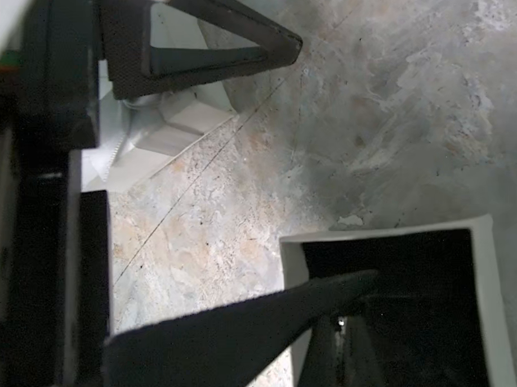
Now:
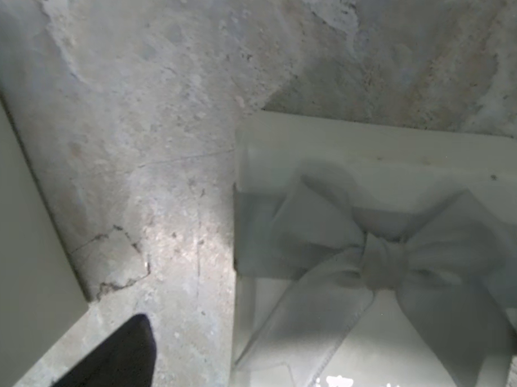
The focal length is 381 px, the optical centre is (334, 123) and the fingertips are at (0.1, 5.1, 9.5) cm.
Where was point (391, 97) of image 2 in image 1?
out of view
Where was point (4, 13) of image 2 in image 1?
[508, 178]
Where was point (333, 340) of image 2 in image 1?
out of view
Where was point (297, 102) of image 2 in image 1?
out of view
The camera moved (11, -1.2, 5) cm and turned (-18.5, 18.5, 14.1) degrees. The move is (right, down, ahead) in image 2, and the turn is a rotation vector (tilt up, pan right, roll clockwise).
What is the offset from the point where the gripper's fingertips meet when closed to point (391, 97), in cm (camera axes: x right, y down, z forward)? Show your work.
In image 1: out of view, so can't triangulate
Depth by eye ≈ 10.9 cm
Right of the camera = (x − centre x) × depth / focal length = (391 − 334) × 10.9 / 381 = 1.6 cm
Down from the camera = (y − centre y) × depth / focal length = (97 − 123) × 10.9 / 381 = -0.7 cm
Offset = (right, down, depth) − fingertips = (1.6, -0.7, 10.9) − (0.1, 5.1, 9.5) = (1.5, -5.8, 1.4) cm
Between the fingers? no
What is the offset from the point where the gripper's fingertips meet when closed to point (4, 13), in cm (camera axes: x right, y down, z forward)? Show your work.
In image 1: (508, 178)
Lens distortion: small
With the camera's turn undone = (508, 178) rotated by (18.5, -18.5, -14.1) degrees = (369, 28)
Disparity in x = 369 − 4 = 365 px
Pixels from centre = 369 − 334 = 35 px
Depth = (focal length × move right − pixels from centre × move ahead) / disparity = (381 × 11 − 35 × 5) / 365 = (4191 − 175) / 365 = 4016 / 365 = 11.0 cm
Right of the camera ≈ -9.6 cm
Down from the camera ≈ -3.0 cm
Offset = (right, down, depth) − fingertips = (-9.6, -3.0, 11.0) − (0.1, 5.1, 9.5) = (-9.7, -8.1, 1.5) cm
Between the fingers? no
